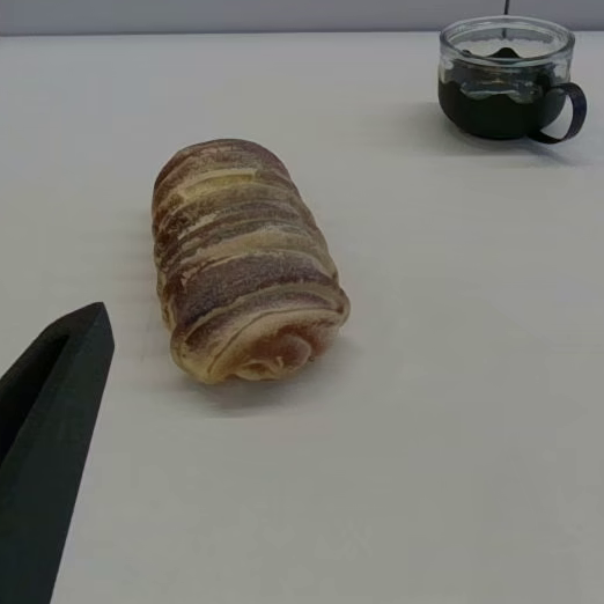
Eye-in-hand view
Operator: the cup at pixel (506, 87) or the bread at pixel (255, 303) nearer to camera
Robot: the bread
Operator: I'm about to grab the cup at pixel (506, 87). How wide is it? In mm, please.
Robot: 72 mm
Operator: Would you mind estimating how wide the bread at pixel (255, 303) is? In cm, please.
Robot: 6.6 cm
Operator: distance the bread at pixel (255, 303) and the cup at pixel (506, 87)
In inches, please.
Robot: 9.1 in
